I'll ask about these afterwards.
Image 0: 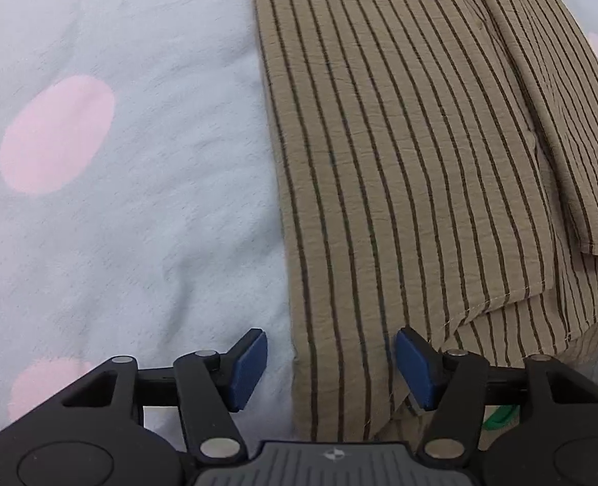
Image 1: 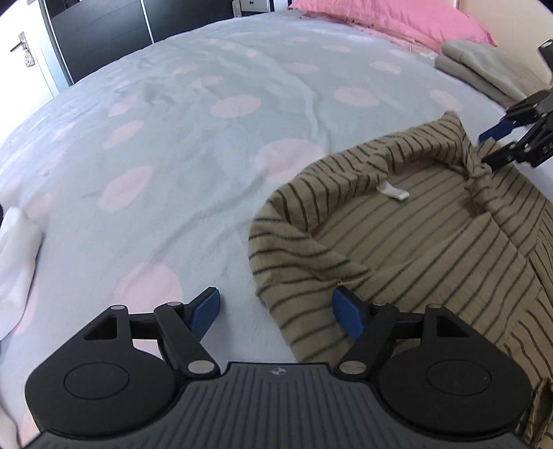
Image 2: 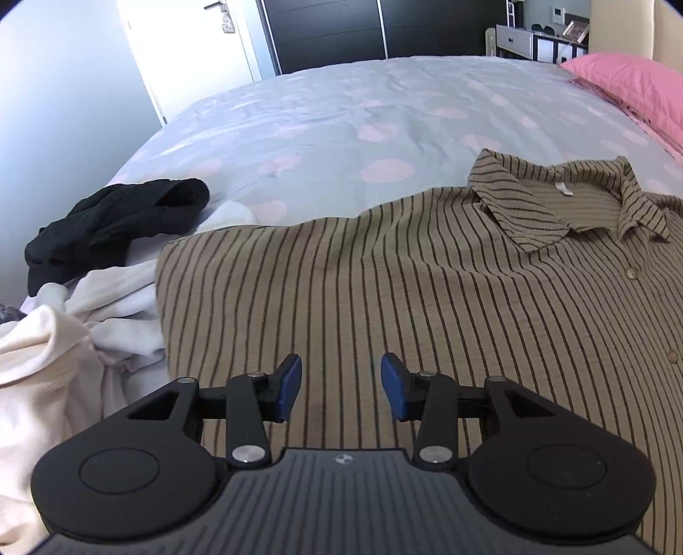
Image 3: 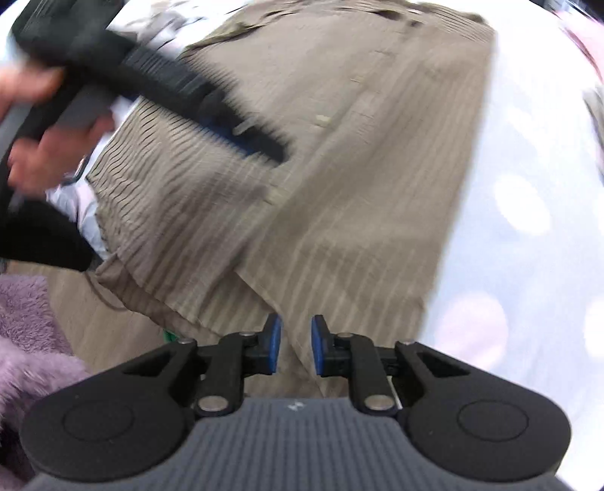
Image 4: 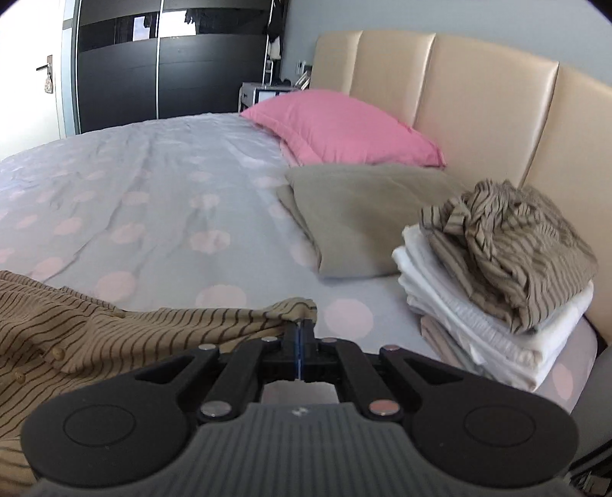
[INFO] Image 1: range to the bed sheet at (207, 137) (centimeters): 30.0
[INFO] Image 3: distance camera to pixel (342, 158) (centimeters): 27.1
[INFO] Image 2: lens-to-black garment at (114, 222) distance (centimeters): 32.4
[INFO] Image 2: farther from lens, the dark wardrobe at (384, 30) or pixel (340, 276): dark wardrobe at (384, 30)
